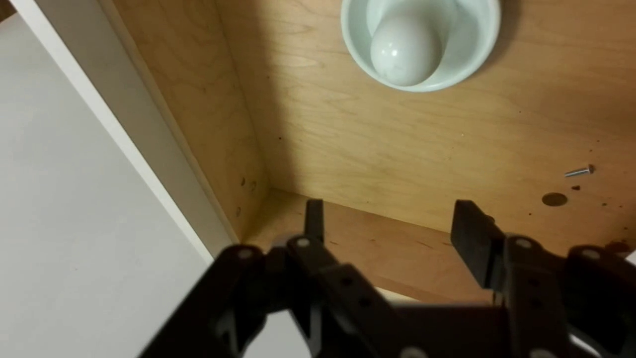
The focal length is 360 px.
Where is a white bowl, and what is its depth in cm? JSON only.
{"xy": [472, 40], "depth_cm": 21.8}
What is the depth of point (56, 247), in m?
0.544
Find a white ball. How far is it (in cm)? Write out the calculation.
Position in the image: (406, 52)
Endpoints: (370, 49), (440, 49)
Span in pixels = 440 - 370 = 70 px
Real span ≈ 3.8 cm
Distance from the camera = focal length · real span / span in pixels = 360 · 3.8 / 70 = 19.5 cm
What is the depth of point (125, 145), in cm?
26.8
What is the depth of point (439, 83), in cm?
24.7
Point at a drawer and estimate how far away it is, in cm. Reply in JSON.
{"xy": [397, 145], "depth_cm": 33.8}
